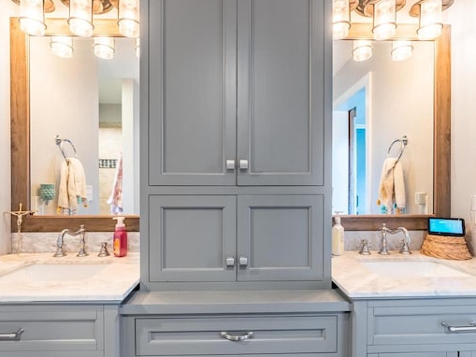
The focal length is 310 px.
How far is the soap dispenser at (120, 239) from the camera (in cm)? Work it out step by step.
Endpoints: (120, 216), (120, 257)
Physical span ≈ 22.0 cm
Span in the image = 257 − 216 = 41 px
Depth = focal length × physical span / span in the image = 310 × 22.0 / 41 = 166.3 cm
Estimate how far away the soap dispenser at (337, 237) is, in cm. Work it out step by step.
Endpoints: (338, 213), (337, 255)
Physical span ≈ 22.8 cm
Span in the image = √((338 − 337)² + (255 − 213)²) = 42 px
Depth = focal length × physical span / span in the image = 310 × 22.8 / 42 = 168.3 cm
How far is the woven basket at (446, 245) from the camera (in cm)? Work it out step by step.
Endpoints: (420, 250), (471, 254)
Physical span ≈ 27.3 cm
Span in the image = √((471 − 420)² + (254 − 250)²) = 51 px
Depth = focal length × physical span / span in the image = 310 × 27.3 / 51 = 165.9 cm
